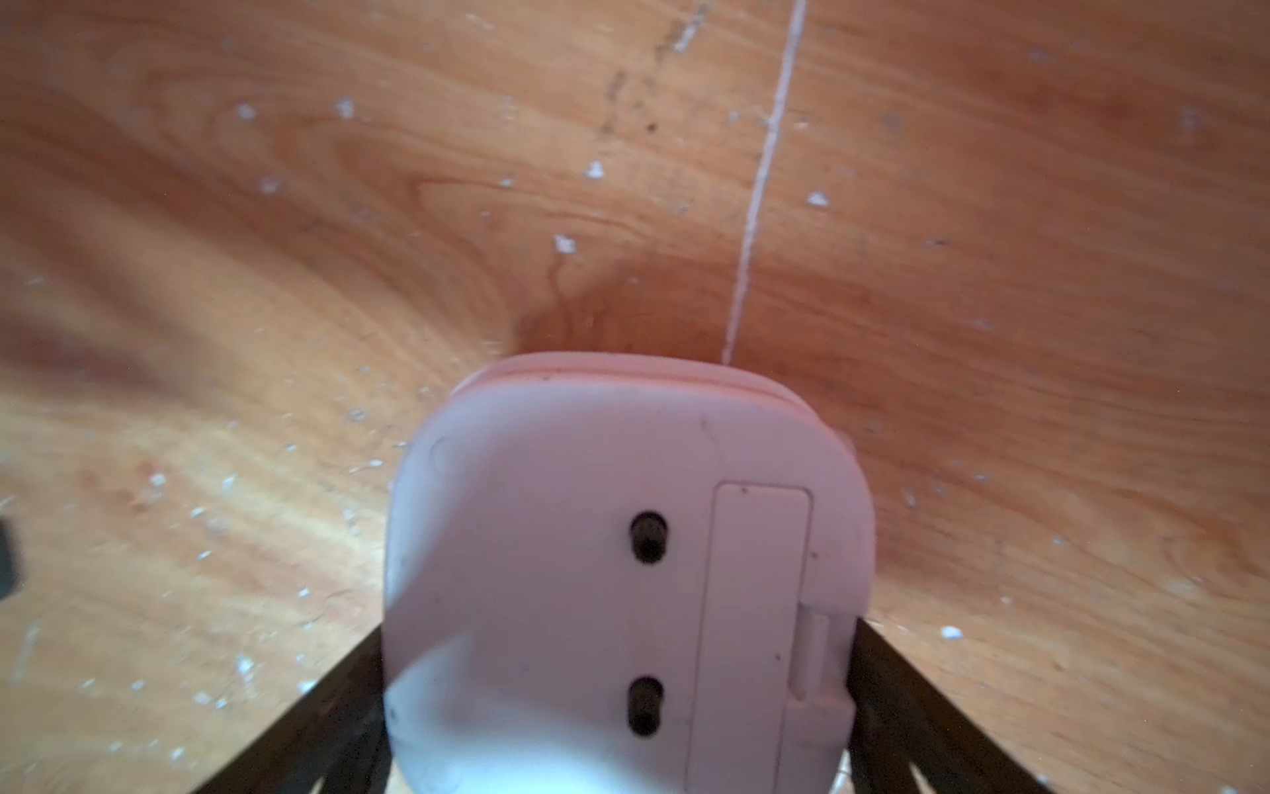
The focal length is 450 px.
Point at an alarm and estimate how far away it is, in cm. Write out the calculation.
Location: (550, 493)
Edge pixels: (385, 573), (873, 573)
Apparent span = 873 − 385 = 488 px
Physical span ≈ 8.6 cm
Depth = focal length × physical span / apparent span = 450 × 8.6 / 488 = 7.9 cm
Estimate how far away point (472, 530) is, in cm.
7.7
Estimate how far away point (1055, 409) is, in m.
0.11
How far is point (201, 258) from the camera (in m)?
0.12
